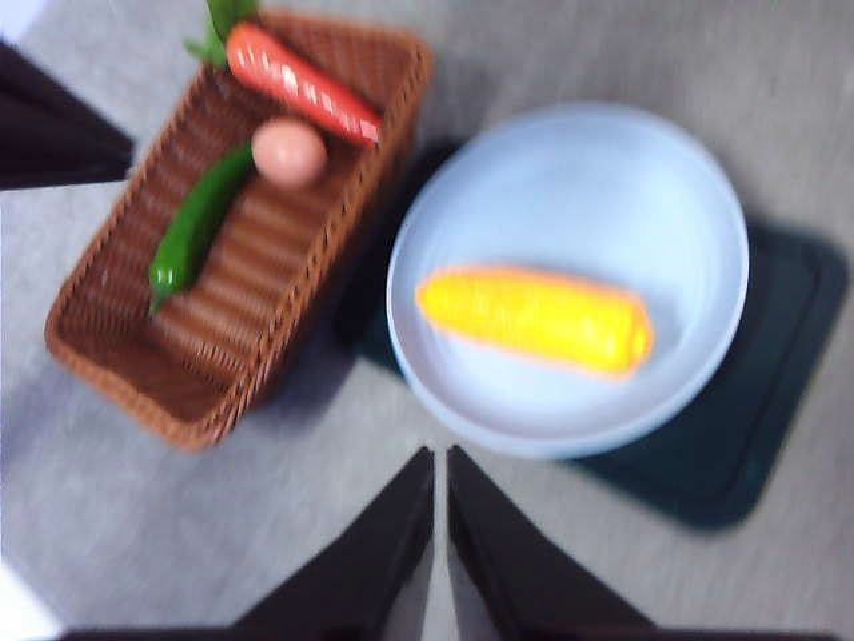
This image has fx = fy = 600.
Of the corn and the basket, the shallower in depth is the corn.
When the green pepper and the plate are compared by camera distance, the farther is the green pepper.
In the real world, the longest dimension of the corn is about thirteen centimetres.
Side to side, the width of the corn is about five centimetres.
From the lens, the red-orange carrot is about forty-three centimetres away.
